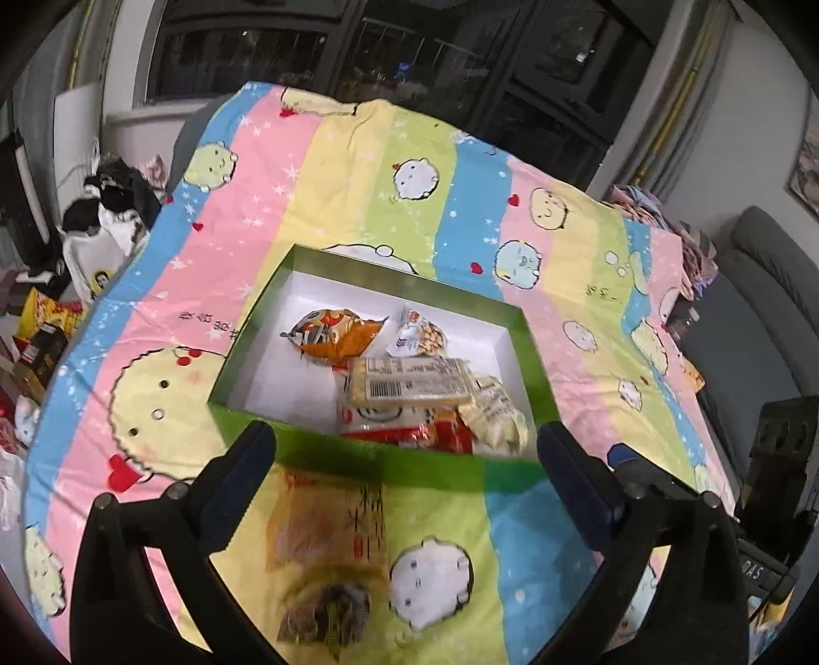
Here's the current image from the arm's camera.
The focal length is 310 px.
From the camera's point of view, which is nearer: the green box seen at (381, 463) or the striped bedspread seen at (327, 188)?
the green box

Measure the snack packet seen at (409, 391) for me, longest side.
10.8 centimetres

Checking: how far is the green box seen at (381, 463) from the snack packet seen at (409, 391)?
7.0 centimetres

depth of the snack packet seen at (409, 391)
25.0 centimetres

